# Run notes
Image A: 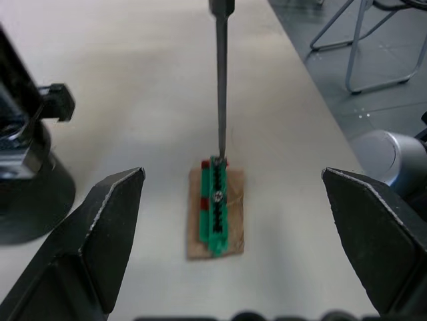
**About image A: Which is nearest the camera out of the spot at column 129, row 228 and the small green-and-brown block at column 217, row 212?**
The spot at column 129, row 228

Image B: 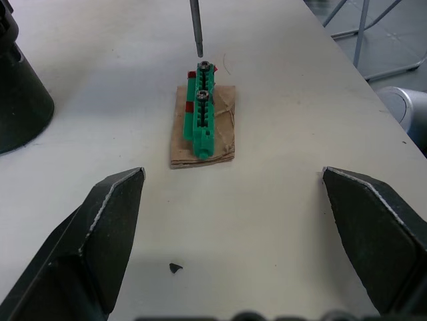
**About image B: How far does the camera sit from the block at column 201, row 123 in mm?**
110 mm

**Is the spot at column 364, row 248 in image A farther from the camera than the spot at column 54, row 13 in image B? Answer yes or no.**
No

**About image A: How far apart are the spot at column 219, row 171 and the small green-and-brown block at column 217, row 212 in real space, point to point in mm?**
22 mm

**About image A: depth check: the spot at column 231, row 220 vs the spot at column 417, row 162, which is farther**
The spot at column 417, row 162

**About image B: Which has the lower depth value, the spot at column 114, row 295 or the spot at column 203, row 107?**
The spot at column 114, row 295

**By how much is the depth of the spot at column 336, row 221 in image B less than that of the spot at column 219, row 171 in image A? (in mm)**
43 mm

